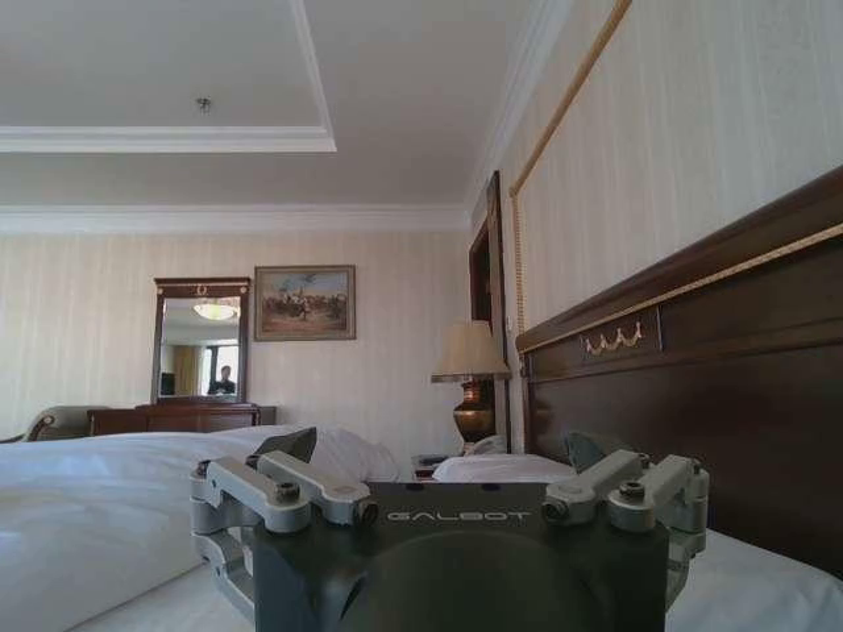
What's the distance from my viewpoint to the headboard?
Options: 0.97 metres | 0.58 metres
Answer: 0.97 metres
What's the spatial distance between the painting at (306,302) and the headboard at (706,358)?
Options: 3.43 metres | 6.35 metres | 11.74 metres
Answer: 3.43 metres
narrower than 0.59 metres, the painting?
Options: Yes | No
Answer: No
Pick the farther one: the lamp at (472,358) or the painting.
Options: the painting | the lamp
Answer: the painting
